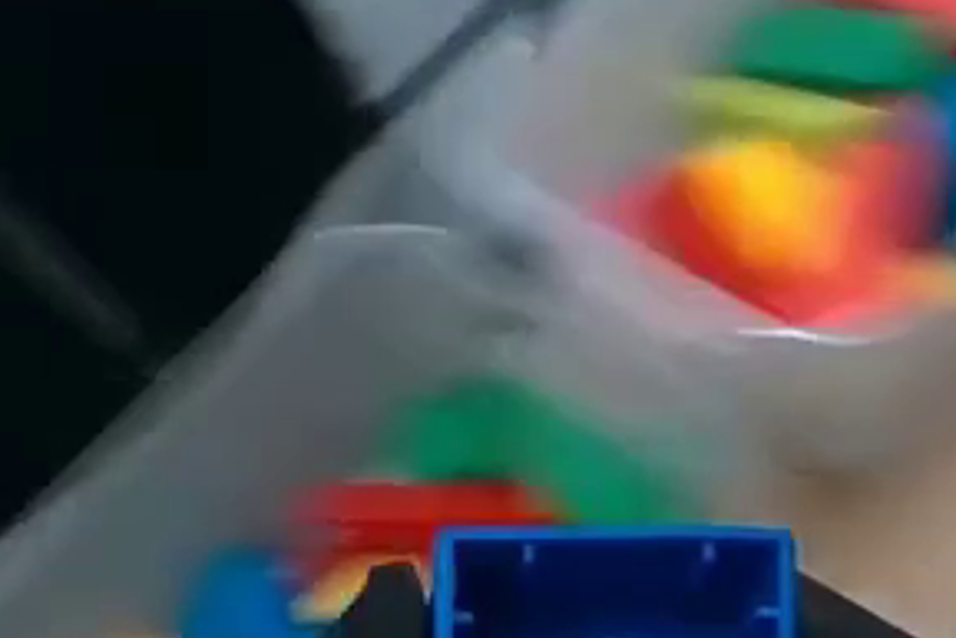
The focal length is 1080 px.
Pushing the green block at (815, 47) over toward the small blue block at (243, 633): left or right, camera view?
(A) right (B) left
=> (B)
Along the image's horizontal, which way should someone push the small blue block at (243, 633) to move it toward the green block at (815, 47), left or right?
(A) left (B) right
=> (B)
